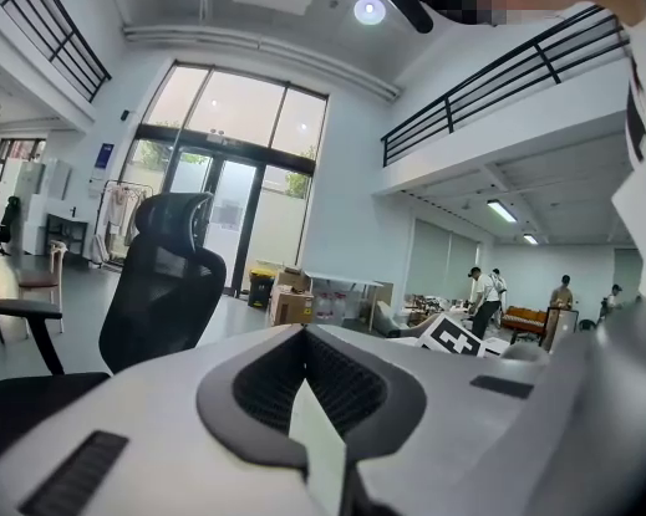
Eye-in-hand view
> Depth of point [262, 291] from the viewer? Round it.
2.9 metres.
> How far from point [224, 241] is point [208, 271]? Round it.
2.9 metres.
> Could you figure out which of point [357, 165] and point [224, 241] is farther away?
Point [357, 165].
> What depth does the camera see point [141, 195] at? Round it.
1.9 metres.
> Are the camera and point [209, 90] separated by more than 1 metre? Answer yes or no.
Yes.
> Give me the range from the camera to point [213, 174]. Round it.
2.7 metres.
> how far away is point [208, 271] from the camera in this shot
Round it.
0.3 metres.
